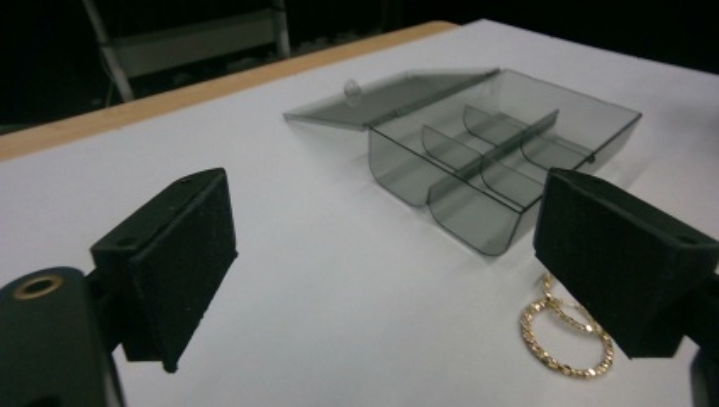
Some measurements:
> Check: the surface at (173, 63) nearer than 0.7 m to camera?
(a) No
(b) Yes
(a) No
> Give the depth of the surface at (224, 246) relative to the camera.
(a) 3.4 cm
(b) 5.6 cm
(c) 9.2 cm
(c) 9.2 cm
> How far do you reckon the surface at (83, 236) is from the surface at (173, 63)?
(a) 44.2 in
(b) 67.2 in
(b) 67.2 in
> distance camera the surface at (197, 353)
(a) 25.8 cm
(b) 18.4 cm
(b) 18.4 cm
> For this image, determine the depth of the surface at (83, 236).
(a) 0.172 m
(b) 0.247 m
(b) 0.247 m
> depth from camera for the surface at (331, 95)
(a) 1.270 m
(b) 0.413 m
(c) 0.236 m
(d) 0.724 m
(b) 0.413 m
